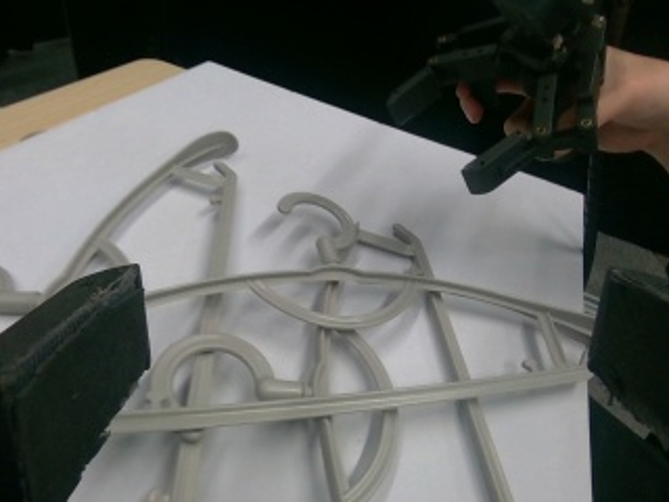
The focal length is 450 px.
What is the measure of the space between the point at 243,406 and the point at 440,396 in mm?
116

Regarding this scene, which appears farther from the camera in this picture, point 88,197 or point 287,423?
point 88,197

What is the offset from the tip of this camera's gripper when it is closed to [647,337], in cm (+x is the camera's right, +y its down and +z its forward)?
(4.3, 0.8, -3.7)

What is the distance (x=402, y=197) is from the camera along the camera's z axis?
0.44 m

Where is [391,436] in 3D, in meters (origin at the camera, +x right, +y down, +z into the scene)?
(0.031, 0.100, 0.245)

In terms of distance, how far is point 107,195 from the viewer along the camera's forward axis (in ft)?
1.21

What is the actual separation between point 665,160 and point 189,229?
1.208 ft

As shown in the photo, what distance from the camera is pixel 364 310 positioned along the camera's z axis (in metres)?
0.33

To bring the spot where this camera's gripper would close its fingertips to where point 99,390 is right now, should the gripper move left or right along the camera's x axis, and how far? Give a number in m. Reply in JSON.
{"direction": "left", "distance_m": 0.046}

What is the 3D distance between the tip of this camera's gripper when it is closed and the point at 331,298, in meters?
0.21

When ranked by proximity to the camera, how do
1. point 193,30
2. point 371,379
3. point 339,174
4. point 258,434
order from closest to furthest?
point 258,434 < point 371,379 < point 339,174 < point 193,30

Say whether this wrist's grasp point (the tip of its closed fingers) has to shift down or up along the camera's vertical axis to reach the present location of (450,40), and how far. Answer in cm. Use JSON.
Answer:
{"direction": "up", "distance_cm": 15.9}

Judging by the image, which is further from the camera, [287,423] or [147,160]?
[147,160]

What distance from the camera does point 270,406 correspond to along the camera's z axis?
234mm

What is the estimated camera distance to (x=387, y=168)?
482mm

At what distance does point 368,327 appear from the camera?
313mm

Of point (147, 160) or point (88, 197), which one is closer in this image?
point (88, 197)

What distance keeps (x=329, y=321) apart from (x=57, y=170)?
0.902 feet

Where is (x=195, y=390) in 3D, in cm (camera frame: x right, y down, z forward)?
(-7.4, 7.3, 23.7)

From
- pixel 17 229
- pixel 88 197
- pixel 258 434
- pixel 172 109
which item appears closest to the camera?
pixel 258 434

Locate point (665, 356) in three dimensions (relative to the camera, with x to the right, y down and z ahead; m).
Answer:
(0.053, 0.017, 0.072)

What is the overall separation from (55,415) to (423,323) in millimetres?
285

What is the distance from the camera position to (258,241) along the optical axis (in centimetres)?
36.0

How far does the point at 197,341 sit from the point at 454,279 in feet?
0.69

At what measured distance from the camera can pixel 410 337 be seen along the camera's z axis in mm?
313

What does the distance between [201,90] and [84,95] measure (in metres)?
0.14

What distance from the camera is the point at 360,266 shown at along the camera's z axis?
35.9cm
